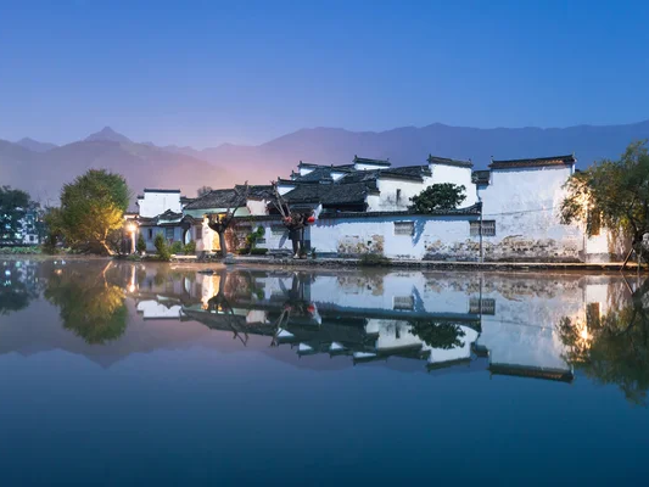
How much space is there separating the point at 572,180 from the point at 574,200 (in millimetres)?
795

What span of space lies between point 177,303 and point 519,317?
7721 millimetres

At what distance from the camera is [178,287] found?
735 inches

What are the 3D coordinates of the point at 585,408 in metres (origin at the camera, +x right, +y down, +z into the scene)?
(2.51, 1.59, 5.82)

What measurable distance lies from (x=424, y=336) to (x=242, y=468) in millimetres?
5663

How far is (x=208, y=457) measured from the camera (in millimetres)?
4607

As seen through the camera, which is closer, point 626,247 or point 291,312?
point 291,312

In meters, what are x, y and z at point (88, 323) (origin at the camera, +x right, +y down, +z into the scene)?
(-4.25, 1.44, 11.08)

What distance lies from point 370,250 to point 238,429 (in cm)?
2492

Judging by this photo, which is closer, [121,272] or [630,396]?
[630,396]

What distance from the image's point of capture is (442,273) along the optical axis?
2461 cm

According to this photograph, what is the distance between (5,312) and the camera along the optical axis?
12.8 m

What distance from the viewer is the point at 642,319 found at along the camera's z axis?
10971 mm

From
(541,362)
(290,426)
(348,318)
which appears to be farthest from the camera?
(348,318)

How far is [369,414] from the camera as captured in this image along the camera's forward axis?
18.6ft

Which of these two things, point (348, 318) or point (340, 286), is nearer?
point (348, 318)

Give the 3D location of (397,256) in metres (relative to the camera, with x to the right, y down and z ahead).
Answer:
(3.50, 0.61, 29.10)

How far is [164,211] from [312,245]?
1764 cm

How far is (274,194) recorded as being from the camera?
3605 cm

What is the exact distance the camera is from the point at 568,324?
1068 cm

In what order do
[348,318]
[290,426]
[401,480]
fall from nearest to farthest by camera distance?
[401,480], [290,426], [348,318]

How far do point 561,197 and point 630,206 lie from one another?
367cm

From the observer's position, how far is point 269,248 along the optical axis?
34236 millimetres
